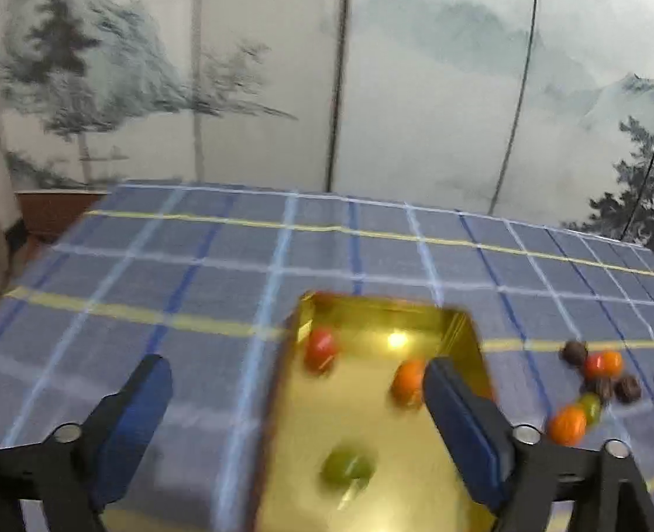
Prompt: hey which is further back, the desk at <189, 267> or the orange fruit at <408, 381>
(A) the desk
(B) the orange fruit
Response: A

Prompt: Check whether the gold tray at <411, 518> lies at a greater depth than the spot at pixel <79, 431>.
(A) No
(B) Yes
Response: B

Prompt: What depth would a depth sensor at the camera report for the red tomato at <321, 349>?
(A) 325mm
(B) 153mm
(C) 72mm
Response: A

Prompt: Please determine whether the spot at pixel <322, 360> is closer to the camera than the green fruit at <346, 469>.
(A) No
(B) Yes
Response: A

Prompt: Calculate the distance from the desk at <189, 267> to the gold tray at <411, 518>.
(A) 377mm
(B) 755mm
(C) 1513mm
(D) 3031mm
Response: A

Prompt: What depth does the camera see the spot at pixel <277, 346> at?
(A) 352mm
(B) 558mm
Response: A

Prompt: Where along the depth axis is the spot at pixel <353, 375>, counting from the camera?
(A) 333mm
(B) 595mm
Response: A

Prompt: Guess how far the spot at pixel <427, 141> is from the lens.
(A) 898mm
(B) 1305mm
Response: A

